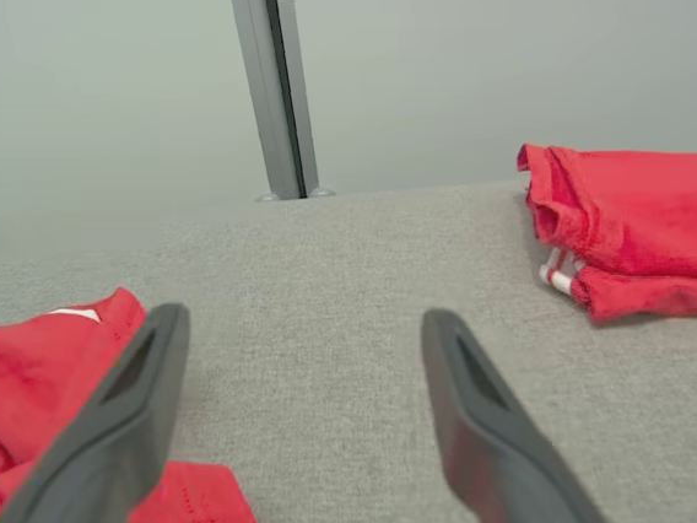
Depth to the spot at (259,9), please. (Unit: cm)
65.5 centimeters
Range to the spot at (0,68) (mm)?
693 millimeters
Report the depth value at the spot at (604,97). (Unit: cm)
68.2 centimeters
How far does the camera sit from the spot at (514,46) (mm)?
658 millimeters
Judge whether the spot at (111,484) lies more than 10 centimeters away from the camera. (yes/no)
no
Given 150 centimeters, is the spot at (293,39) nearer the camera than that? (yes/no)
yes
